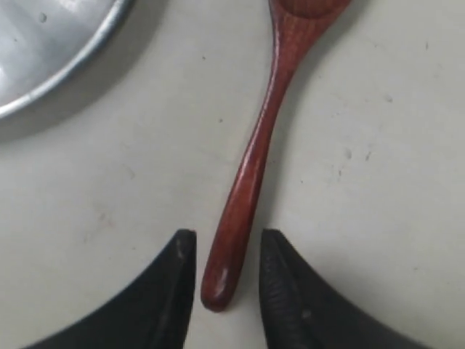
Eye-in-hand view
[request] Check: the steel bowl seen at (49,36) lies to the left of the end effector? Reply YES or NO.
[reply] YES
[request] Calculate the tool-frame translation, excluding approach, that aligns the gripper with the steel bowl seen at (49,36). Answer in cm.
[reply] Go 7.6 centimetres to the left and 6.7 centimetres up.
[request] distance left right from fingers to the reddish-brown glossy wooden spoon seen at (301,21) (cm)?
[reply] Just about 2.8 centimetres to the right.
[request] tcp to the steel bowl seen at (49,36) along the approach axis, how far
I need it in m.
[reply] 0.060 metres forward.
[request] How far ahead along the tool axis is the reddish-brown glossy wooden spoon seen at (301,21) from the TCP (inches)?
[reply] About 2.0 inches.
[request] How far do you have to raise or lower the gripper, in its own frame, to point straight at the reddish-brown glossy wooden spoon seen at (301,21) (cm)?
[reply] Move 7.3 centimetres up.
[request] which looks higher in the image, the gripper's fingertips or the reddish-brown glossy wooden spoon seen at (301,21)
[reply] In the image, the reddish-brown glossy wooden spoon seen at (301,21) appears higher than the gripper's fingertips.
